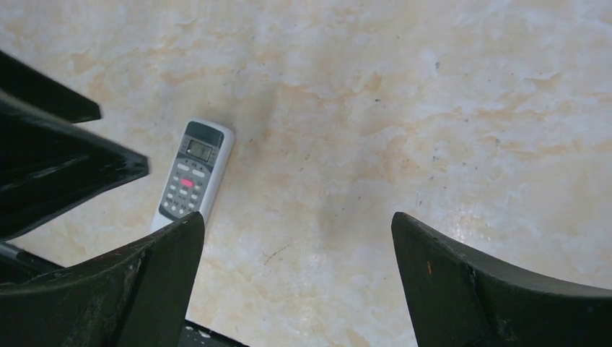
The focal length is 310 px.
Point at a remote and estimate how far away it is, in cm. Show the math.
Position in the image: (207, 142)
Endpoints: (169, 172), (217, 189)
Span in the image = sqrt((217 - 169)^2 + (189 - 172)^2) = 51 px
Physical span: about 5.4 cm
Depth = focal length * physical span / span in the image = 310 * 5.4 / 51 = 32.8 cm
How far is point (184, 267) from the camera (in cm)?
12.2
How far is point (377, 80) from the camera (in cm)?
29.0
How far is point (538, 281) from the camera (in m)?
0.073
